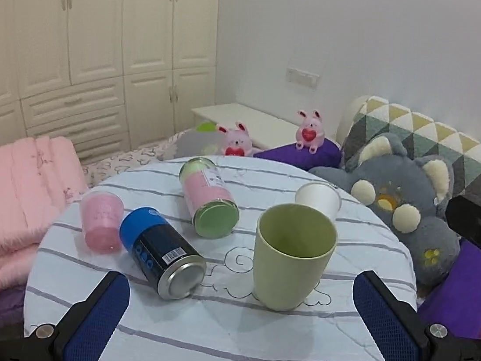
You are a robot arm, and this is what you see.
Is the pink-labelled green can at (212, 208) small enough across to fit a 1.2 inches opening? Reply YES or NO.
NO.

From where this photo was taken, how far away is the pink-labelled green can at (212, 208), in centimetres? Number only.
35.0

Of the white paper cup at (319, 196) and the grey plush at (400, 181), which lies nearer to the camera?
white paper cup

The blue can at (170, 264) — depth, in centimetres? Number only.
25.8

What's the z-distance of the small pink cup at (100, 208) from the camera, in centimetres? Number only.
32.9

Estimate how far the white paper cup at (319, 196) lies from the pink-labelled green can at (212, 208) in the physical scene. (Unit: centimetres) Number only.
14.8

